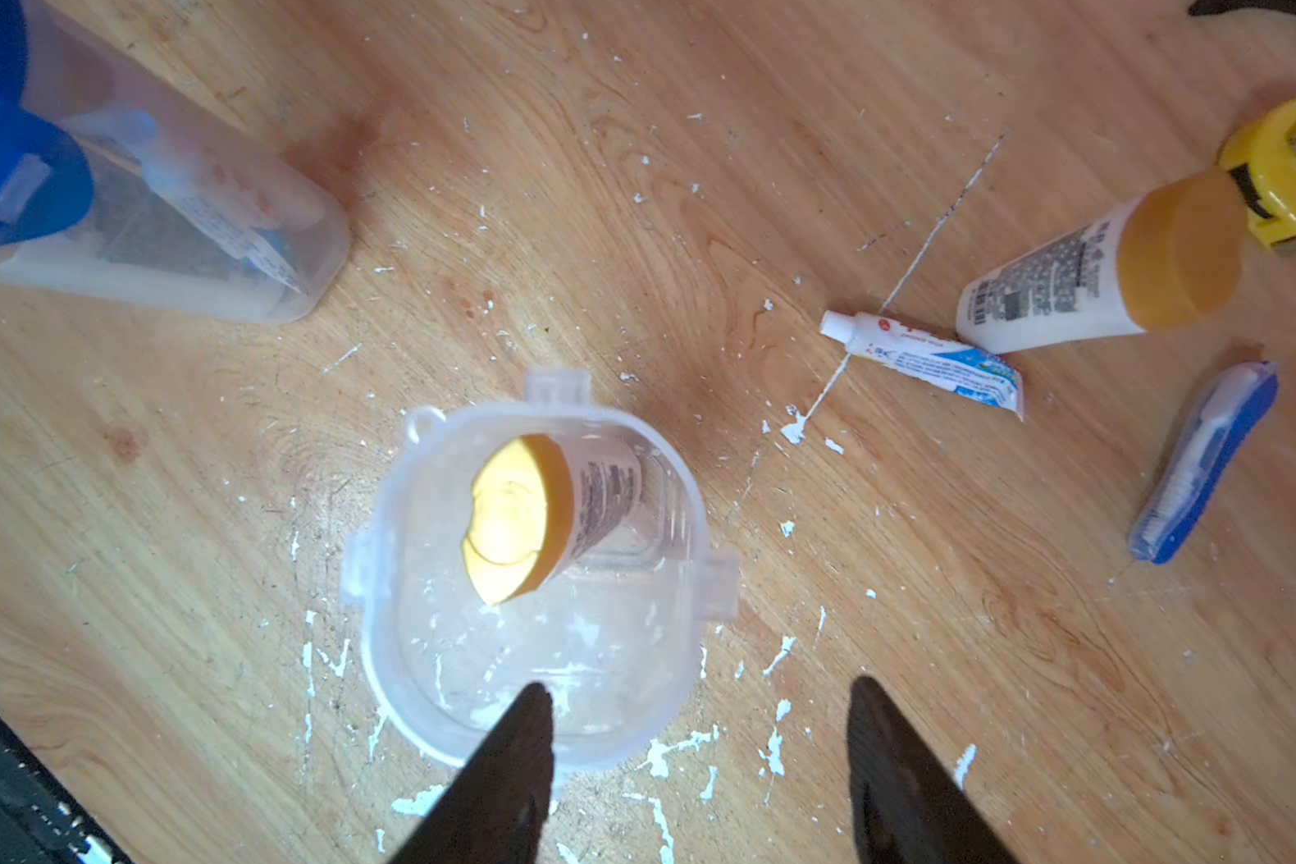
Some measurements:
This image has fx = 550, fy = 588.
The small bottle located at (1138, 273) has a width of 1.5 in.
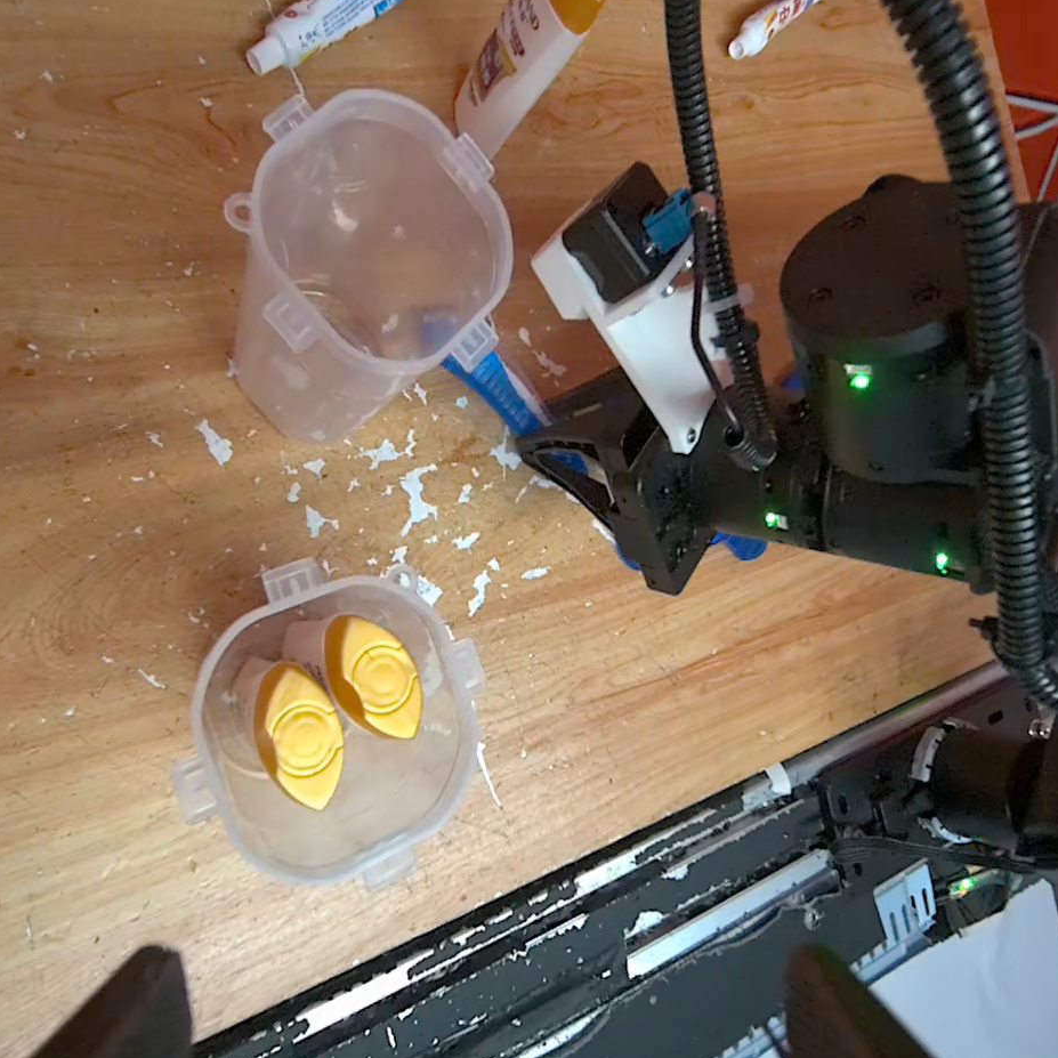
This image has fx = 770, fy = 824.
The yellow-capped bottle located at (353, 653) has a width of 1.1 in.
